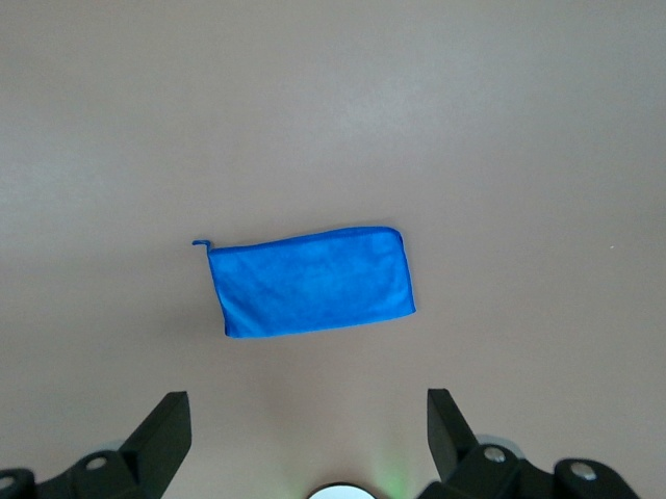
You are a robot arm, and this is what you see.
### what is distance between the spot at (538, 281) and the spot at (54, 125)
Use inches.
29.0 in

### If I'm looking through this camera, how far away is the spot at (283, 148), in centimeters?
56.4 cm

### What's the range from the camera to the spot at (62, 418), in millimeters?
659 mm

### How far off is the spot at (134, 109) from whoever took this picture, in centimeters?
55.1 cm

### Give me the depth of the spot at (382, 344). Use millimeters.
632 mm

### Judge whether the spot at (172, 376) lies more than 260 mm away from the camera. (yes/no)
yes

